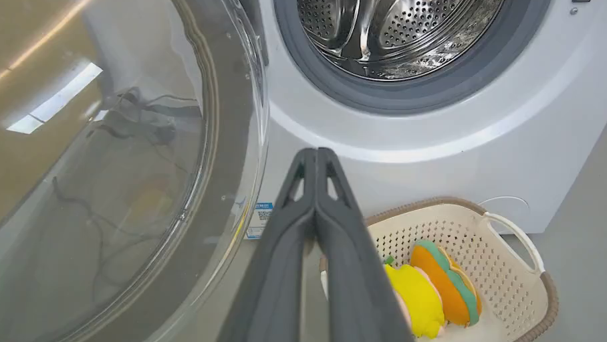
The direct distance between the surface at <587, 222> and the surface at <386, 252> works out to 18.2 inches.
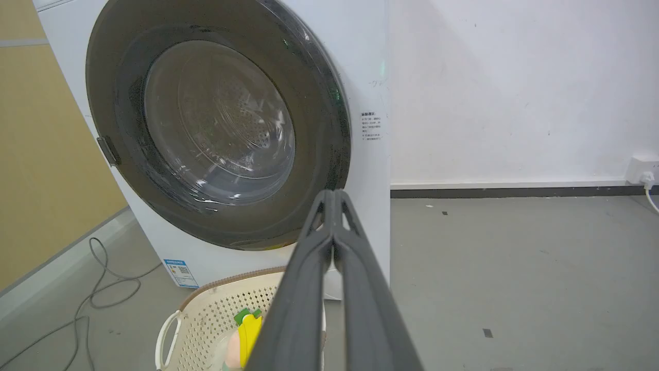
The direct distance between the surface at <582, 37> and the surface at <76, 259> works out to 74.5 inches.
